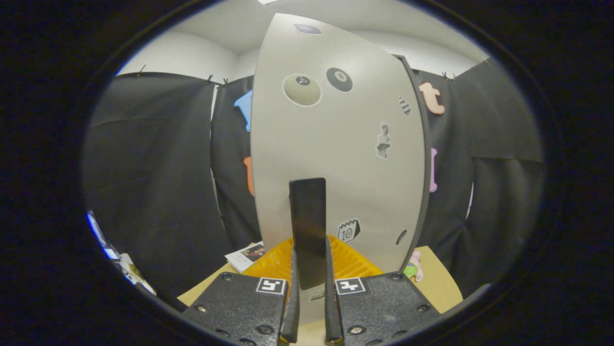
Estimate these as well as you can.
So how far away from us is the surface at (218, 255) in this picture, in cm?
87.3 centimetres
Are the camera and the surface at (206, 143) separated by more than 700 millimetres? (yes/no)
Yes
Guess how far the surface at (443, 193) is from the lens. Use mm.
738 millimetres
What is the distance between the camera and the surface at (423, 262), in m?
0.516 metres
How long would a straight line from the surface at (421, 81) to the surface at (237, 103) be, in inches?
53.1 inches
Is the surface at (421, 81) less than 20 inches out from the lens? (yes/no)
No
